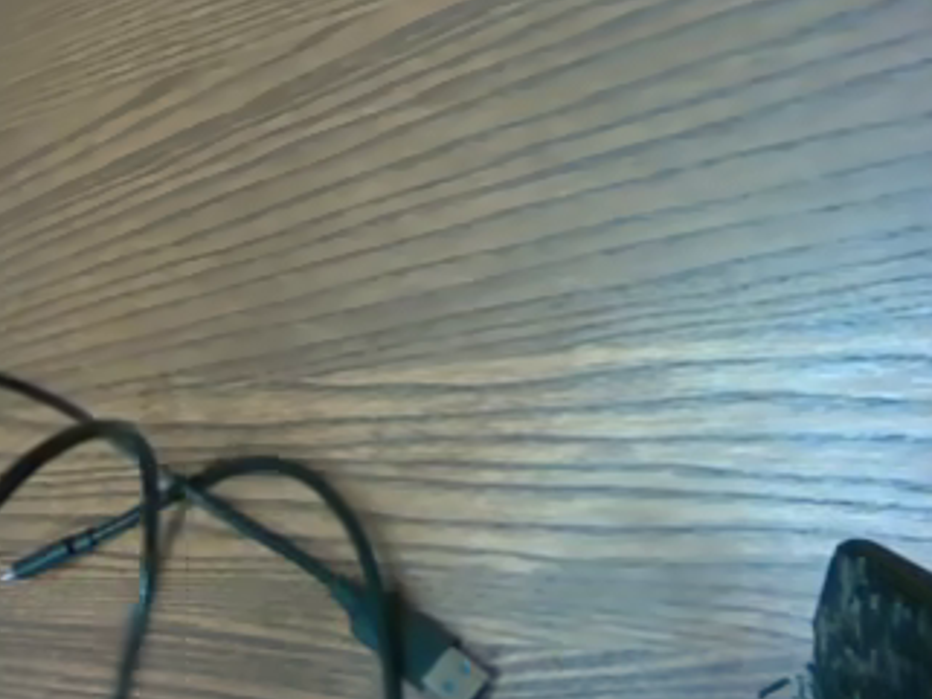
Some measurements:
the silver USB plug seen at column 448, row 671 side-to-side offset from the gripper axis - 2.1 centimetres to the right.
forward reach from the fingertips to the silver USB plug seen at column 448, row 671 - 10.1 centimetres.
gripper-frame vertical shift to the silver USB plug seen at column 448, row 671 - 12.9 centimetres down.
